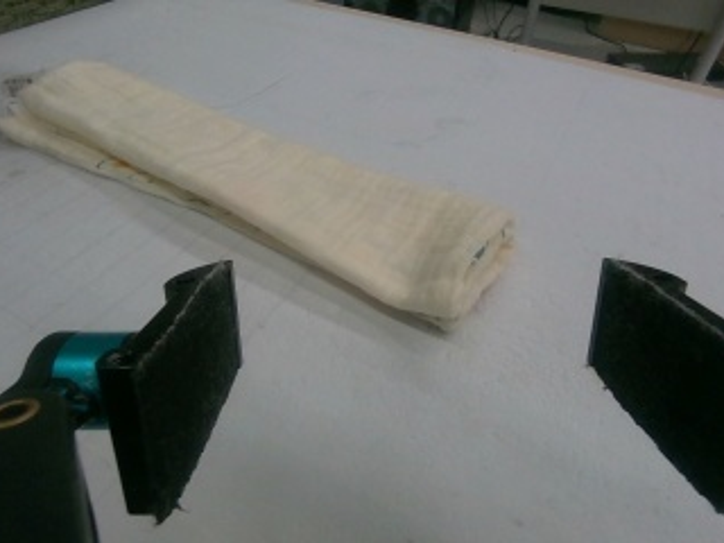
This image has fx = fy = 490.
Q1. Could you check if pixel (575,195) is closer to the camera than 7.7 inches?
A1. no

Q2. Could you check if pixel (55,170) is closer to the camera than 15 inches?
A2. yes

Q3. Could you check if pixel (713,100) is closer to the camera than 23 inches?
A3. yes

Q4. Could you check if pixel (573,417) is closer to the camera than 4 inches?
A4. no

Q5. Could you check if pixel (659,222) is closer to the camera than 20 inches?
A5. yes

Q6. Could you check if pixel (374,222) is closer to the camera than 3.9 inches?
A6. no

